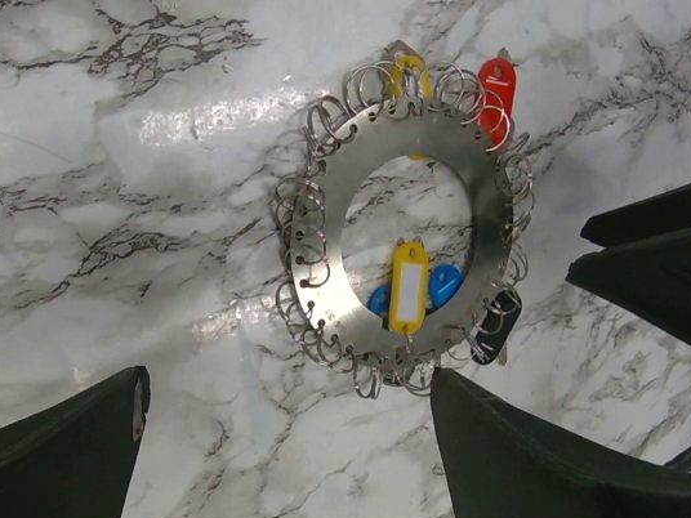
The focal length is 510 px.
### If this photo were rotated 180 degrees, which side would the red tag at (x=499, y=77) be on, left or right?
Left.

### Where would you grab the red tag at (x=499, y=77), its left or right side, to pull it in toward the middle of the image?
Left.

